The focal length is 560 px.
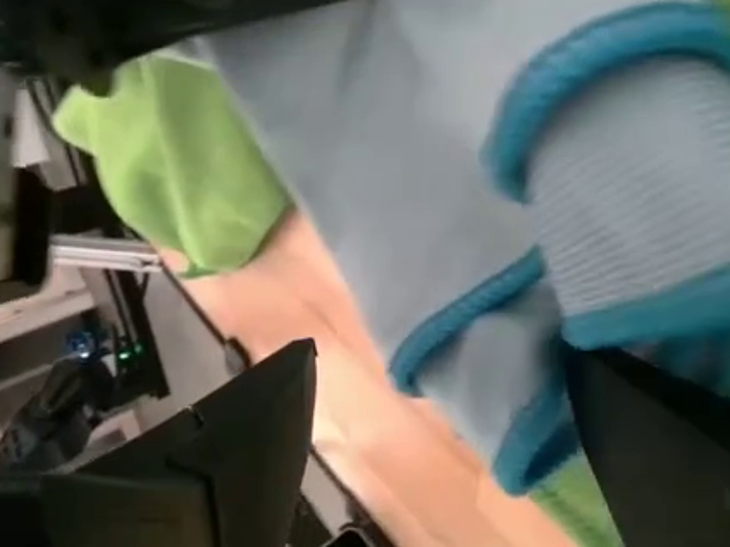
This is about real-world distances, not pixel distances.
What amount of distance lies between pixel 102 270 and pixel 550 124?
0.62 metres

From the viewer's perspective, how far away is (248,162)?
225 millimetres

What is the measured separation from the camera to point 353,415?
0.27 meters

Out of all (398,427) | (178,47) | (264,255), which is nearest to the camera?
(178,47)

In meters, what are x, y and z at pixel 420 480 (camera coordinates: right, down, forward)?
(0.024, 0.087, 0.233)

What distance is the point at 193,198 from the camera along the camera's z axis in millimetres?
243

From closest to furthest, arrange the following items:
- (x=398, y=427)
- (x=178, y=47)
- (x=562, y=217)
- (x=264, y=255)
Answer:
1. (x=562, y=217)
2. (x=178, y=47)
3. (x=398, y=427)
4. (x=264, y=255)

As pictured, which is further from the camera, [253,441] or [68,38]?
[68,38]

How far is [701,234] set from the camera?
74 millimetres

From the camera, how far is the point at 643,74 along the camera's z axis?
0.259ft

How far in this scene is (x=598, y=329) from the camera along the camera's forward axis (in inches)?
3.36

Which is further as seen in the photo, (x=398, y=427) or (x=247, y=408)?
(x=398, y=427)

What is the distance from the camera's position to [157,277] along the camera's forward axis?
0.53 m

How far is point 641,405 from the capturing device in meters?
0.08

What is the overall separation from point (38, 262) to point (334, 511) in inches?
9.14

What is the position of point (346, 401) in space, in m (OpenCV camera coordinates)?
(-0.008, 0.061, 0.267)

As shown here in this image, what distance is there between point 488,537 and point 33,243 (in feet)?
0.58

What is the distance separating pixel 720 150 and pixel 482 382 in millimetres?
65

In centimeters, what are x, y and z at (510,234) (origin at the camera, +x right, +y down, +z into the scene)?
(3.2, -0.8, 12.0)

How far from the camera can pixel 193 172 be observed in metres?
0.24

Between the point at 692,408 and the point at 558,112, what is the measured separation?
0.156 ft

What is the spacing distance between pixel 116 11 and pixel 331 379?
185 mm

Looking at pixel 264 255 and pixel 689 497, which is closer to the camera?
pixel 689 497
